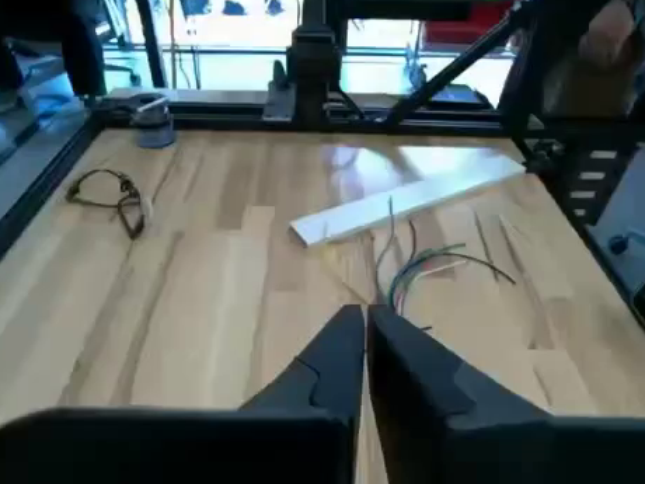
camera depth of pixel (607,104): 781 mm
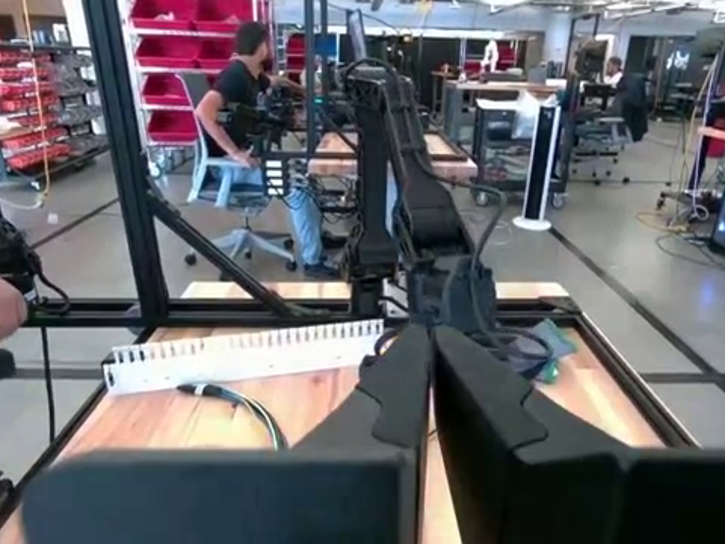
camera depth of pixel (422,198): 567 mm
